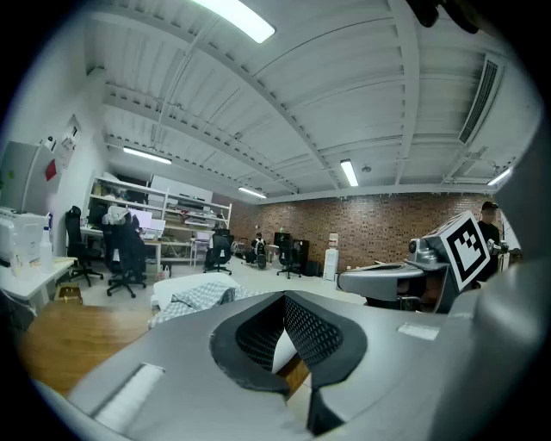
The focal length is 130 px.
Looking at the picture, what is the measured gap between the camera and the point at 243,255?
509.7cm

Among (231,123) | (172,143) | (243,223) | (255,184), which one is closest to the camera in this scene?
(231,123)

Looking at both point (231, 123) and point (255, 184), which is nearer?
point (231, 123)

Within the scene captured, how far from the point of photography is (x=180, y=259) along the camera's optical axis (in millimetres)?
2848

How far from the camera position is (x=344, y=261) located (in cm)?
335.7

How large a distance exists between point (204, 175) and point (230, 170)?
0.823 m

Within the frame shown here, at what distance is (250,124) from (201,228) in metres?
2.908

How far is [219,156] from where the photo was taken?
2839 mm

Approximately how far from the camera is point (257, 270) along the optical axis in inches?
144.06

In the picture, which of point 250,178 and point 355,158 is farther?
point 250,178

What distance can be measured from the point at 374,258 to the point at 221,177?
16.795ft

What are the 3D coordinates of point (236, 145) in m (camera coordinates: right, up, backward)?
(-0.895, 1.645, -2.423)

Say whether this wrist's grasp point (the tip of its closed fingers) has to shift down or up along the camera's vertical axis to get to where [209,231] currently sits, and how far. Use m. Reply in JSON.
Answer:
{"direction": "down", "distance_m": 0.164}

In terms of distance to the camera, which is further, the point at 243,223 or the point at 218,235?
the point at 243,223

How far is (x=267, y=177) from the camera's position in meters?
3.417

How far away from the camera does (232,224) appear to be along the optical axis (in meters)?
6.805

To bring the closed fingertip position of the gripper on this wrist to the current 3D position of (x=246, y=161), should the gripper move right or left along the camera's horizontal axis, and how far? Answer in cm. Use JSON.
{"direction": "left", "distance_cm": 76.5}

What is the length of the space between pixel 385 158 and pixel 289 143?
6.642 feet

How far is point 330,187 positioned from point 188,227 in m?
4.417

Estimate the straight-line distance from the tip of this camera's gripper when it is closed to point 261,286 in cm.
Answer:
280.5

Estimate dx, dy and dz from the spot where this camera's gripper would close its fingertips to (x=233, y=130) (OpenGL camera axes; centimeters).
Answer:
(-81.7, 173.6, -185.8)

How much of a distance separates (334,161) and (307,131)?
43.03 inches

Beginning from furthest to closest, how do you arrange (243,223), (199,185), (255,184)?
(243,223)
(255,184)
(199,185)

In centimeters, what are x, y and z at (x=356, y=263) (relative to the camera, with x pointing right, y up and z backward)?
(213.4, -110.2, -314.8)

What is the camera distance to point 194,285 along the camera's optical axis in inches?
20.05

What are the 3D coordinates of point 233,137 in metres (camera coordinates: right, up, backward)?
(-0.864, 1.663, -2.146)

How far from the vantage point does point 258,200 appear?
562.8 cm
